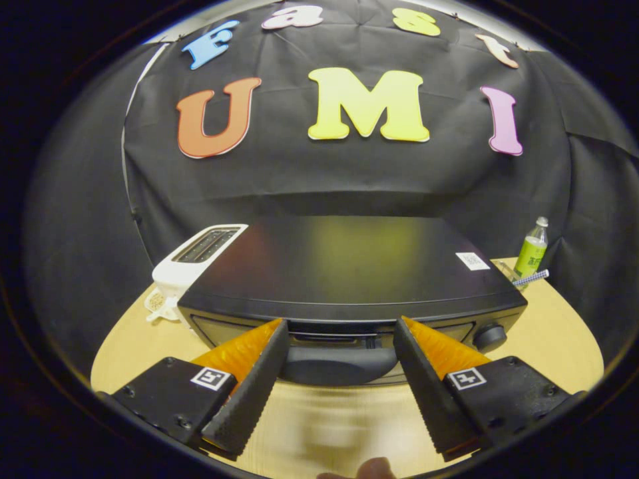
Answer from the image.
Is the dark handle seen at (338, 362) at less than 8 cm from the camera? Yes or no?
No.
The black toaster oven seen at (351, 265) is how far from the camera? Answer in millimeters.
206 mm.
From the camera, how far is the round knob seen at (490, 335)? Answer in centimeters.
12.7 cm.
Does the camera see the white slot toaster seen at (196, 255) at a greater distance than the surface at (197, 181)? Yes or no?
No.
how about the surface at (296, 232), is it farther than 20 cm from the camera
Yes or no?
Yes.
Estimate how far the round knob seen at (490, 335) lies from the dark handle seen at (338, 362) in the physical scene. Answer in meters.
0.142 m.
